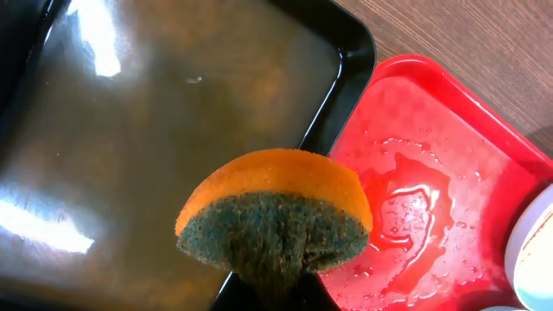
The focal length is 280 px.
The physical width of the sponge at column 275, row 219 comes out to 1.9 in.
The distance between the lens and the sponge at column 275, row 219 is 2.8 in.
